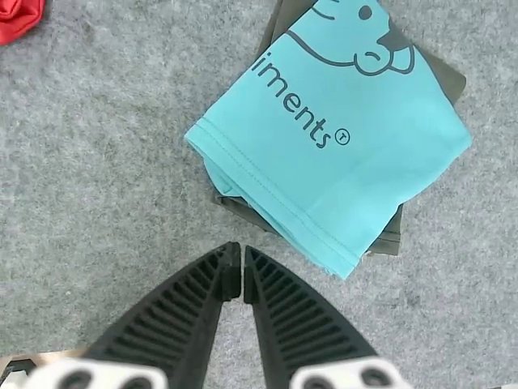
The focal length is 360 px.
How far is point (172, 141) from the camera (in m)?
0.266
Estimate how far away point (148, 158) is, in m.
0.264
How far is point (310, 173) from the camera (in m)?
0.244
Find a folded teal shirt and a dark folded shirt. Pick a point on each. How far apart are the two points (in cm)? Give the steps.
Folded teal shirt: pixel (341, 113), depth ≈ 25.6 cm
Dark folded shirt: pixel (391, 237), depth ≈ 28.8 cm
Offset in the image plane ≈ 10.2 cm
Depth offset = 28.8 − 25.6 = 3.2 cm
Distance = √(offset in the image plane² + depth offset²) = √(10.2² + 3.2²) = 10.7 cm
